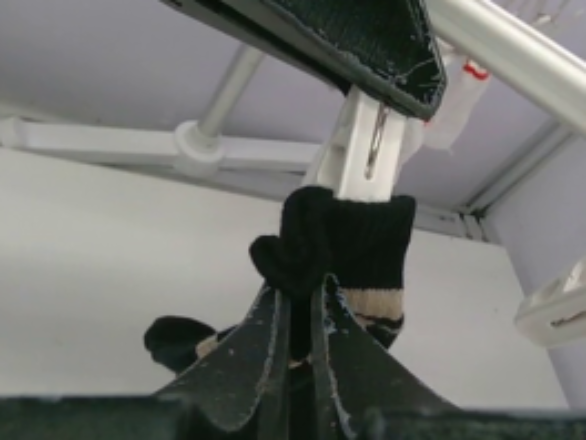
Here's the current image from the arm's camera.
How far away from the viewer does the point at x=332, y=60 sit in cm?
14.4 cm

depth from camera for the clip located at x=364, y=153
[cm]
15.0 cm

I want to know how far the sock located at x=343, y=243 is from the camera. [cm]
14.3 cm

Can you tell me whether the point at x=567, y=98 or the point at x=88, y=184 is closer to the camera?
the point at x=567, y=98

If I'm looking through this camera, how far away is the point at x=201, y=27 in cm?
55.3 cm

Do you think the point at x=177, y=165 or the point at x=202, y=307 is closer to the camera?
the point at x=202, y=307

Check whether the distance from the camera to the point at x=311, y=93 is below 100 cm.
yes

